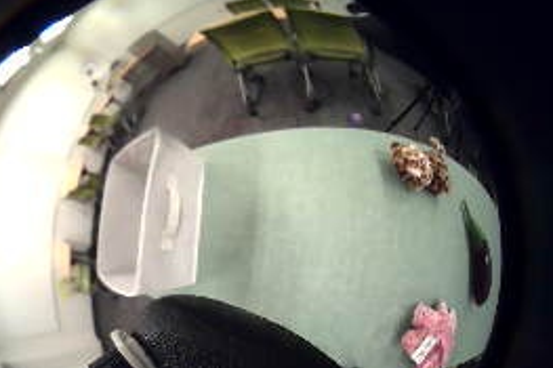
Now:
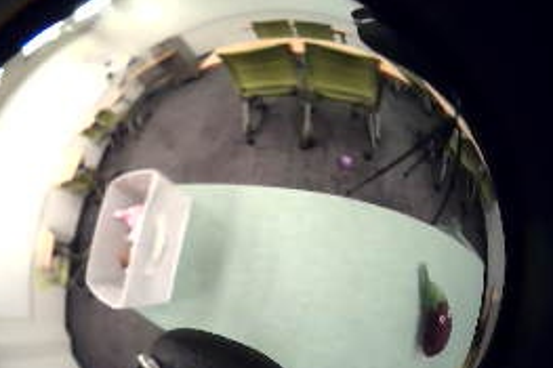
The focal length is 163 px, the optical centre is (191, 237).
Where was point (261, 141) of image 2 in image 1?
[265, 111]
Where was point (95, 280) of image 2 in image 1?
[110, 272]
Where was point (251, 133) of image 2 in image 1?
[252, 105]
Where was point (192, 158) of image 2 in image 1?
[195, 142]
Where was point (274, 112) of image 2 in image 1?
[271, 81]
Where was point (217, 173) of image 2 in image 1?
hidden
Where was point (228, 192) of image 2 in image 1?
[243, 146]
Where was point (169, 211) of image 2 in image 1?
[179, 174]
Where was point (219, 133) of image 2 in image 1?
[219, 111]
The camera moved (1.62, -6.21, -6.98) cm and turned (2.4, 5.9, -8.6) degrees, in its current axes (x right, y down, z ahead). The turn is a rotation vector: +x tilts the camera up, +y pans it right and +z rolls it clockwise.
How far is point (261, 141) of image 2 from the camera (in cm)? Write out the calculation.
In image 1: (265, 111)
Lens distortion: too large to triangulate
Depth ≈ 121.9 cm
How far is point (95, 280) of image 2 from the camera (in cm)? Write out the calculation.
In image 1: (110, 272)
Lens distortion: too large to triangulate
Depth ≈ 44.8 cm
